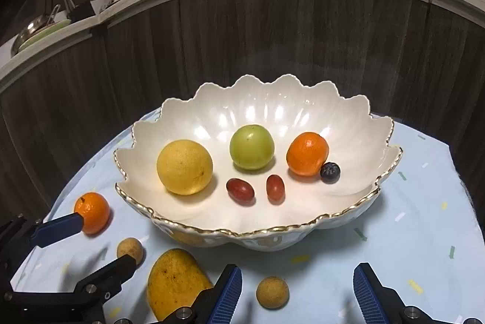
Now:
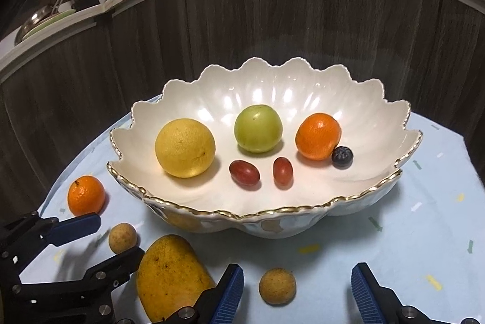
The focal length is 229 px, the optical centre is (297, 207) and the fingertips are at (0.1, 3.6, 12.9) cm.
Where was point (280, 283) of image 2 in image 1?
[274, 289]
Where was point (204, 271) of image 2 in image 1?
[207, 280]
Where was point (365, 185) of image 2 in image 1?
[349, 202]
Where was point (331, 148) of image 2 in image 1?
[319, 165]
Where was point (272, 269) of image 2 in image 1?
[267, 278]
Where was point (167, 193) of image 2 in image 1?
[170, 211]
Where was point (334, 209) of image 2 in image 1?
[320, 225]
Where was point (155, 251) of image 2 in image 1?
[162, 264]
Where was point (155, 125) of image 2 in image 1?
[155, 144]
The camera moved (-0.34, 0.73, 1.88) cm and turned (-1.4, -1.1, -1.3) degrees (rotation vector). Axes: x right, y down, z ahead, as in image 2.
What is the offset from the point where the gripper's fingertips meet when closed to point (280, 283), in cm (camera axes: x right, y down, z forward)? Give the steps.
In image 1: (274, 289)
Lens distortion: small
With the camera's turn undone = (274, 289) rotated by (1.4, 1.1, 1.3) degrees = (277, 282)
Disparity in x = 277 − 280 = -3 px, too small to triangulate
Estimated depth ≈ 12.7 cm
Right of the camera ≈ -1.0 cm
Down from the camera ≈ 4.4 cm
From the fingertips = (right, down, depth) − fingertips = (-1.0, 4.4, 12.7) − (0.1, 3.6, 12.9) = (-1.1, 0.8, -0.2) cm
Between the fingers? yes
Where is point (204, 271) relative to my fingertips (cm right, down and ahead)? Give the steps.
In image 1: (207, 280)
Lens distortion: too large to triangulate
Estimated depth ≈ 12.2 cm
Right of the camera ≈ -5.4 cm
Down from the camera ≈ 3.8 cm
From the fingertips = (right, down, depth) − fingertips = (-5.4, 3.8, 12.2) − (0.1, 3.6, 12.9) = (-5.5, 0.2, -0.7) cm
Between the fingers? no
